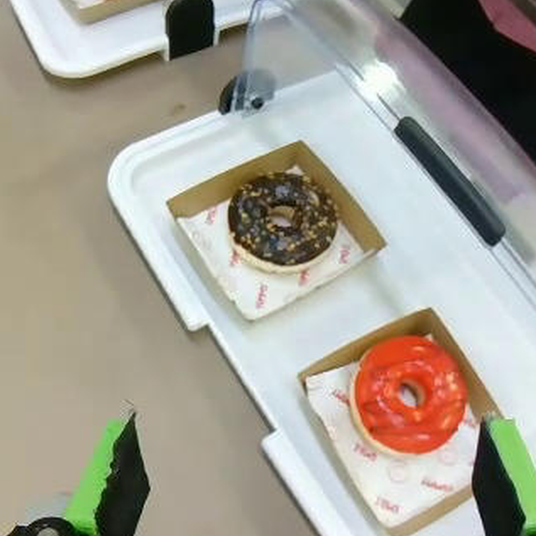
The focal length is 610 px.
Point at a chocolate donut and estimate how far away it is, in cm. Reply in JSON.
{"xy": [283, 215], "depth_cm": 51.0}
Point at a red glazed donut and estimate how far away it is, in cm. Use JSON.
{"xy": [410, 364], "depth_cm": 45.7}
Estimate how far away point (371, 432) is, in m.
0.440
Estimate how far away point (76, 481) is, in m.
0.413
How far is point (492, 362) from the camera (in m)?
0.510
